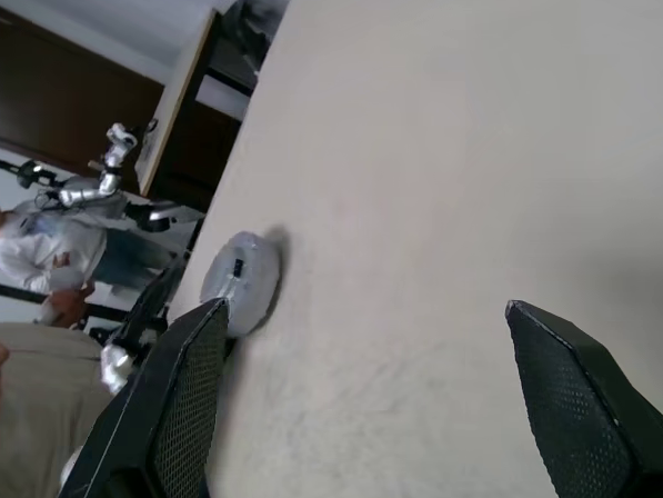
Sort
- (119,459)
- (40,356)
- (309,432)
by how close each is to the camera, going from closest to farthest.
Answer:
1. (119,459)
2. (309,432)
3. (40,356)

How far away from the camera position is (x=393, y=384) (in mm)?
217

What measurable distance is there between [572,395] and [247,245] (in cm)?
31.3

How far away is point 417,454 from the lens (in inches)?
7.49

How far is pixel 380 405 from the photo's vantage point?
0.22 metres

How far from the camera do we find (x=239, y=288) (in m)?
0.35

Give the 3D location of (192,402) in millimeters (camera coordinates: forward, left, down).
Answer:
(76, 24, 27)

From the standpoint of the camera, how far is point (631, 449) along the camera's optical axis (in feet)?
0.21

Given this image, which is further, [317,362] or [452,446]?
[317,362]

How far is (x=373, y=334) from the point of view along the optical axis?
0.793ft

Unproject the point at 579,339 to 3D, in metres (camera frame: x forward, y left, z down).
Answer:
(0.082, -0.046, 0.017)

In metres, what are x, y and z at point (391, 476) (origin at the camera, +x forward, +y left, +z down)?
(0.199, -0.027, 0.103)

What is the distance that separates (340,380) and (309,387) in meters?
0.03

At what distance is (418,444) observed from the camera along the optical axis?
0.629 ft

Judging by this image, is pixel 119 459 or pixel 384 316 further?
pixel 384 316

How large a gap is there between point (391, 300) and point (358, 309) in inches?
1.15

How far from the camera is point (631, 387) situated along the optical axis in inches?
2.78

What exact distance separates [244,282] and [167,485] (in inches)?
11.33

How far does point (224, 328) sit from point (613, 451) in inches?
3.09

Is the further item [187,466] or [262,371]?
[262,371]

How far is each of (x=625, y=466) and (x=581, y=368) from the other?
0.02m

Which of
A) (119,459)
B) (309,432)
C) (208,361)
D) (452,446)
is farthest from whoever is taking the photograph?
(309,432)

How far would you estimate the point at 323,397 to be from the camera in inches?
10.36
